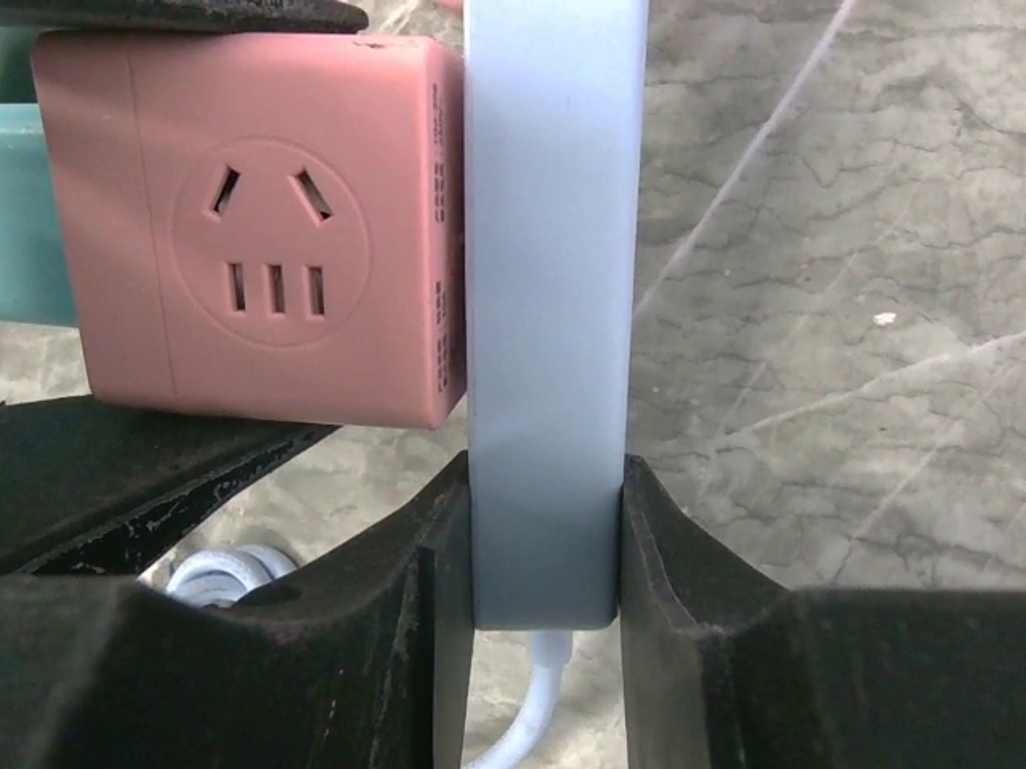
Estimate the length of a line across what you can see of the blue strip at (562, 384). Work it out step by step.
True size ≈ 2.6 cm
Endpoints: (467, 384), (627, 384)
Apparent size = 627 − 467 = 160 px
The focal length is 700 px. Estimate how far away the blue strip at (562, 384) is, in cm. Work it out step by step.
Depth = focal length × true size ÷ apparent size = 700 × 2.6 ÷ 160 = 11.4 cm
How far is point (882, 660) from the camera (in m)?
0.031
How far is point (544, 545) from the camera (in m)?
0.122
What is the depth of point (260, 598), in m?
0.072
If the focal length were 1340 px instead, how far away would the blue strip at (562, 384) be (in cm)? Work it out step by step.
Depth = focal length × true size ÷ apparent size = 1340 × 2.6 ÷ 160 = 21.8 cm
